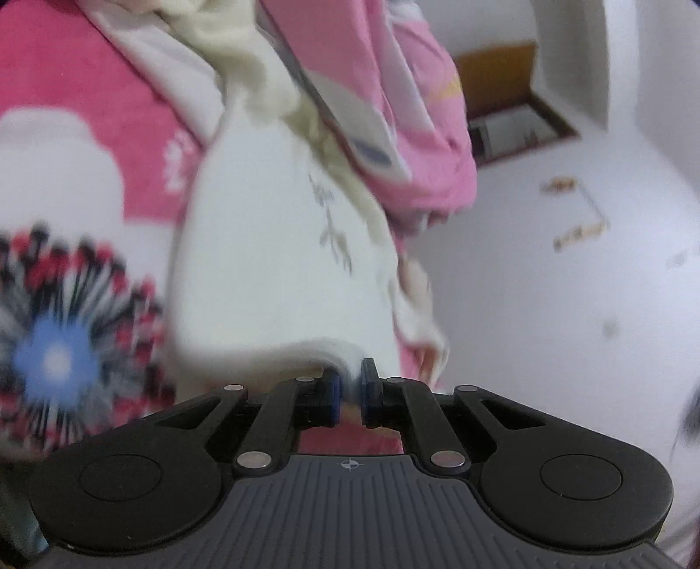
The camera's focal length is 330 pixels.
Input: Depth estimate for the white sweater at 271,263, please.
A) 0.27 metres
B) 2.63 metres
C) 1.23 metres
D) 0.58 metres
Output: A)
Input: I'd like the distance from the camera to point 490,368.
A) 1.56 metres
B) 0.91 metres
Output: A)
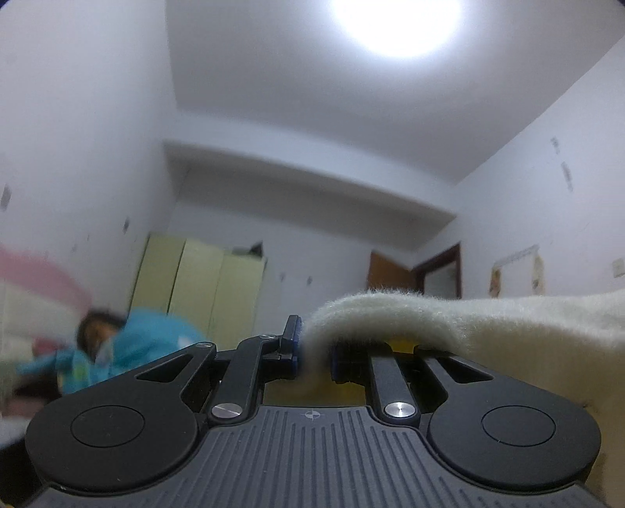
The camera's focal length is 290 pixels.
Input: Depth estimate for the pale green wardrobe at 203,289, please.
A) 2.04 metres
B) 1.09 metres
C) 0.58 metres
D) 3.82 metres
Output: A)
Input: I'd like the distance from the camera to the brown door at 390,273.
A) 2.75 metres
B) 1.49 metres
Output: A)
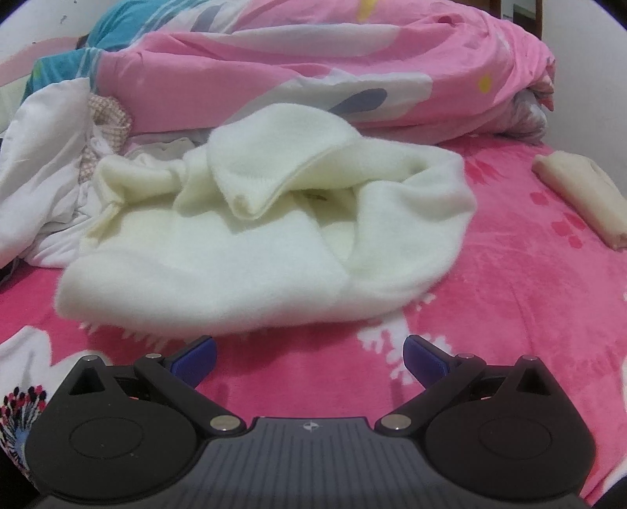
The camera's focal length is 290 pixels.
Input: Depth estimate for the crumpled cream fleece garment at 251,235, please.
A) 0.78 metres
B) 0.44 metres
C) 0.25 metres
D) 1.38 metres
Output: C)
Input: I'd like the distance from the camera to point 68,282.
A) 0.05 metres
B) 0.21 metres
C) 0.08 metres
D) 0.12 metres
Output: D)
